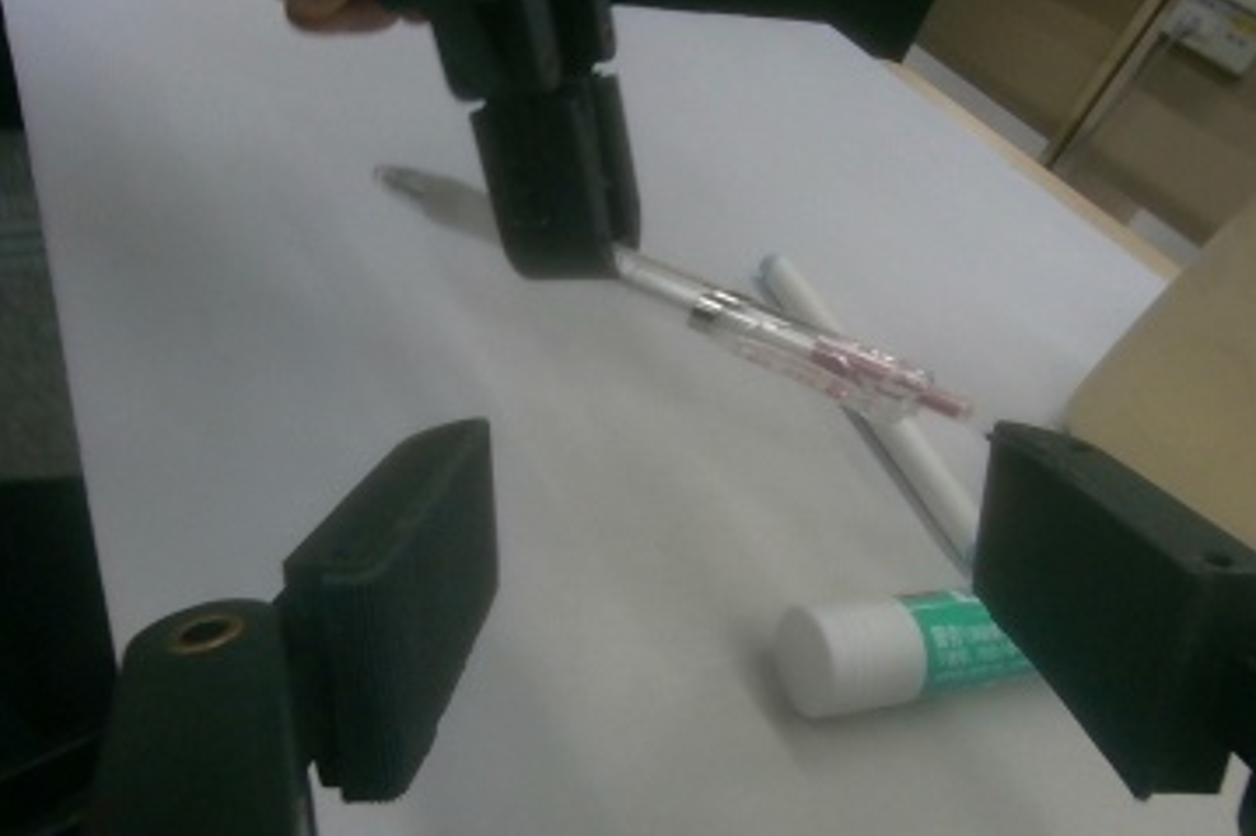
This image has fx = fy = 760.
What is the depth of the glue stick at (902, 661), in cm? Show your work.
Physical size ≈ 2.3 cm
Edge pixels: (896, 600), (906, 701)
Size in the image = √((906 - 896)² + (701 - 600)²) = 101 px
Depth = focal length × physical size / size in the image = 760 × 2.3 / 101 = 17.3 cm
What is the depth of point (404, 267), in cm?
25.1
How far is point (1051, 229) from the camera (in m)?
0.436
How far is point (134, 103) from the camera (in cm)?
26.8
